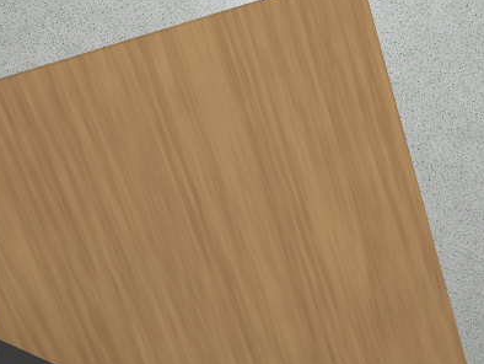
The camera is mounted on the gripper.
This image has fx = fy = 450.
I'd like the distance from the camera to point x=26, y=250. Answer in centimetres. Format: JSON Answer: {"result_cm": 30.3}
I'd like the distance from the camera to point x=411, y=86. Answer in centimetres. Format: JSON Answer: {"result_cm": 114.7}
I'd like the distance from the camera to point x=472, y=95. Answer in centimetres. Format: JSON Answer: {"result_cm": 116.4}
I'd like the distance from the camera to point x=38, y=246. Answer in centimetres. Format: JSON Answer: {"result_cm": 30.3}
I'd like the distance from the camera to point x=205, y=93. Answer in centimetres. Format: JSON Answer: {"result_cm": 29.2}
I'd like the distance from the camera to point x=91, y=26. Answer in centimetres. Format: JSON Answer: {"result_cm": 106.6}
